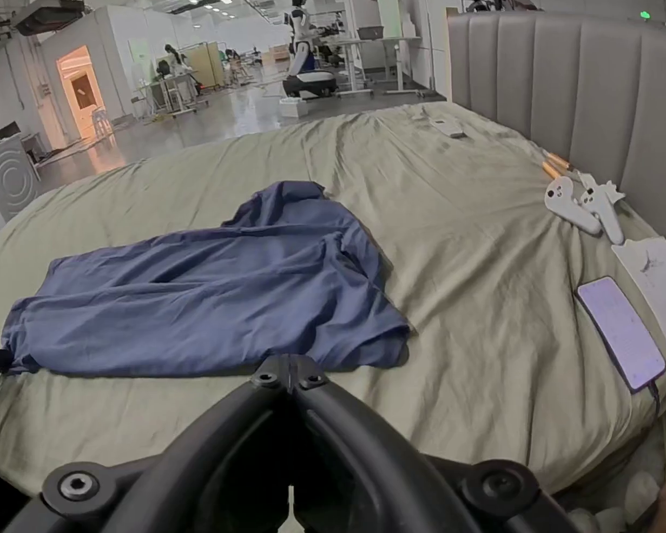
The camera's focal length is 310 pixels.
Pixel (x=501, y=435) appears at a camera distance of 232 mm.
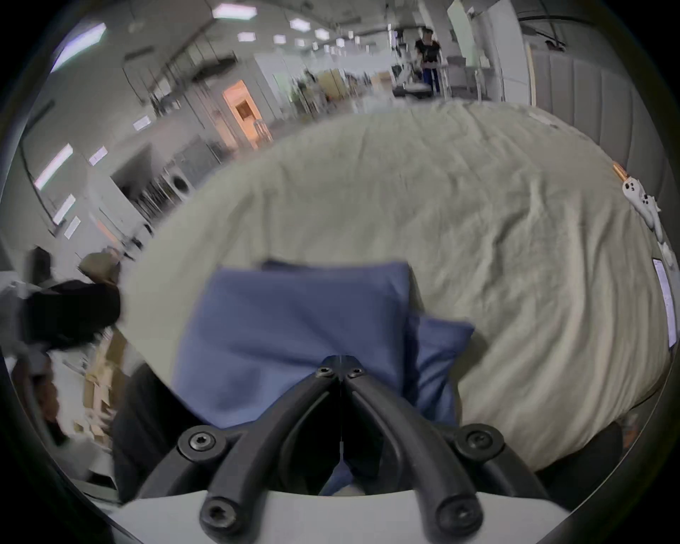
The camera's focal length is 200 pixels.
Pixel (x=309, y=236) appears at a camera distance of 261 mm.
